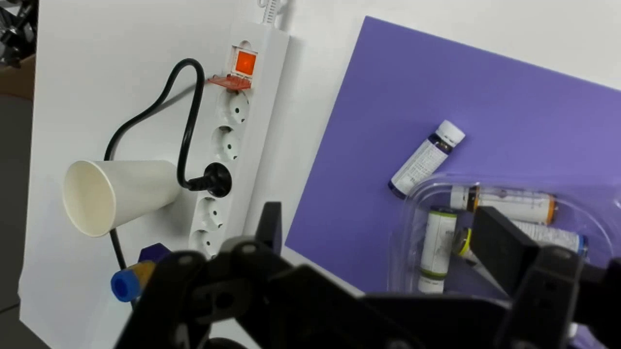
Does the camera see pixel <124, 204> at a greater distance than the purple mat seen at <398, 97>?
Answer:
Yes
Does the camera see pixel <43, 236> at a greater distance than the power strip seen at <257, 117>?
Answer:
Yes
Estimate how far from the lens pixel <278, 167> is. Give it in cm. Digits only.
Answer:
41.6
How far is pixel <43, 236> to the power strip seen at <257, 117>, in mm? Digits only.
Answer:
542
